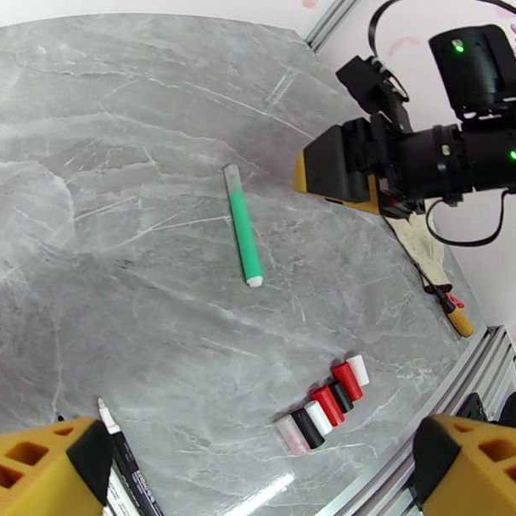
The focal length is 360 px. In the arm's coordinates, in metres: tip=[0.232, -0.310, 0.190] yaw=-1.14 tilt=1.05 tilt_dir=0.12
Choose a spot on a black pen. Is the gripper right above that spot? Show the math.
Black pen: pixel (124, 457)
Going straight down, the gripper lands at: (150, 436)
Error right in the image ≈ -0.020 m
Error up in the image ≈ -0.018 m
Image right, in the arm's axes = (cos(yaw), sin(yaw)) = (cos(-1.14), sin(-1.14)) = (0.418, -0.909)
Image up, in the arm's axes = (-sin(yaw), cos(yaw)) = (0.909, 0.418)
Move = error right * image right + error up * image up = -0.020 * (0.418, -0.909) + (-0.018) * (0.909, 0.418) = (-0.025, 0.011) m
New position = tip + move = (0.232, -0.310) + (-0.025, 0.011) = (0.207, -0.299) m
Distance to move = sqrt((-0.025)^2 + 0.011^2) = 0.027 m
Lined up (within 0.02 m)? 0.027 >= 0.02, so no
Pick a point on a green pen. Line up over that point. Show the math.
Green pen: pixel (235, 188)
Going straight down, the gripper lands at: (150, 436)
Error right in the image ≈ 0.055 m
Error up in the image ≈ 0.240 m
Image right, in the arm's axes = (cos(yaw), sin(yaw)) = (cos(-1.14), sin(-1.14)) = (0.418, -0.909)
Image up, in the arm's axes = (-sin(yaw), cos(yaw)) = (0.909, 0.418)
Move = error right * image right + error up * image up = 0.055 * (0.418, -0.909) + 0.240 * (0.909, 0.418) = (0.241, 0.050) m
New position = tip + move = (0.232, -0.310) + (0.241, 0.050) = (0.473, -0.260) m
Distance to move = sqrt(0.241^2 + 0.050^2) = 0.246 m
Lined up already (within 0.02 m)? 0.246 >= 0.02, so no
